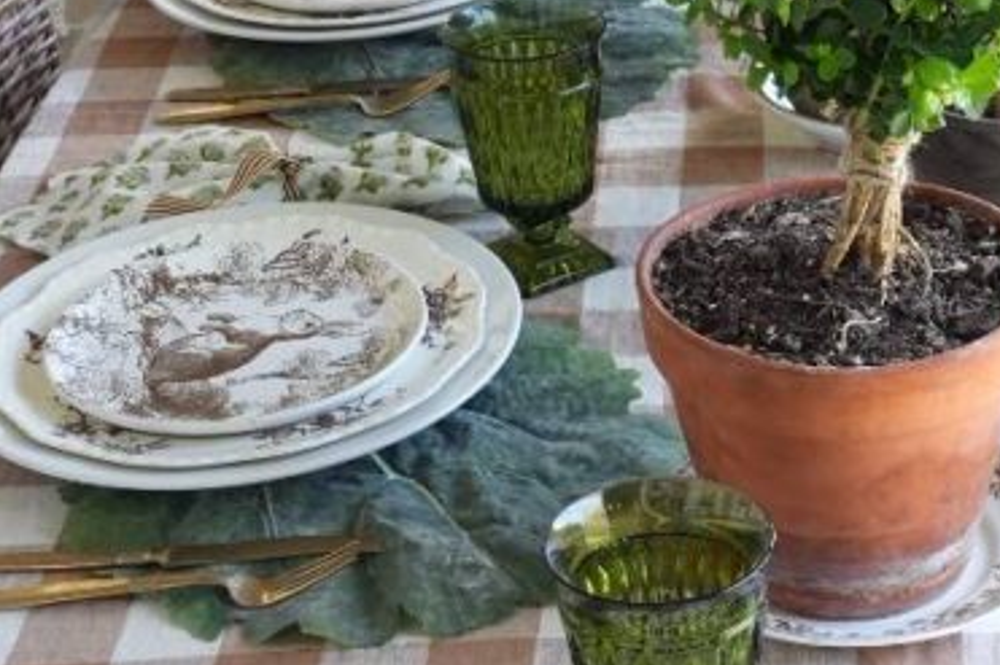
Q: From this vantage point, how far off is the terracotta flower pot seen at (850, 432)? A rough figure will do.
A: Around 1.67 m
